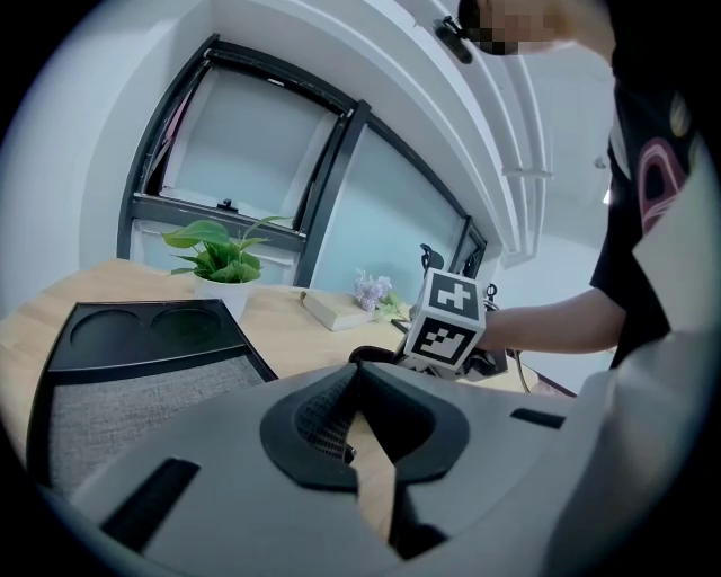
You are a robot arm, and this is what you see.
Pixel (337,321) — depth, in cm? 40.4 centimeters
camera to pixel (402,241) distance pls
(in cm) 135.9 centimeters
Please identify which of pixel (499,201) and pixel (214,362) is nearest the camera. pixel (214,362)
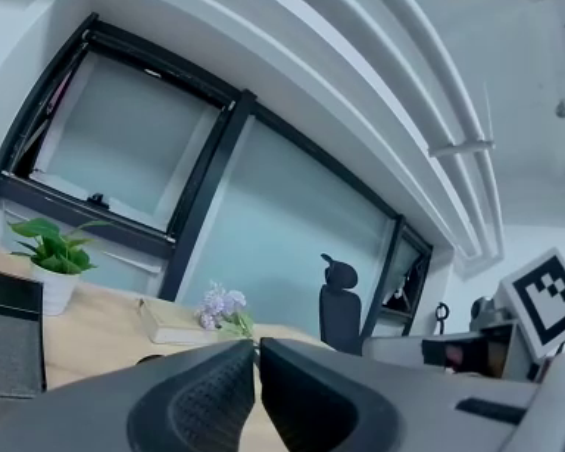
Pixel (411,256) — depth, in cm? 246.0 centimeters
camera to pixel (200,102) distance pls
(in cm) 105.7 centimeters
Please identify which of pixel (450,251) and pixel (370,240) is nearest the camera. pixel (370,240)
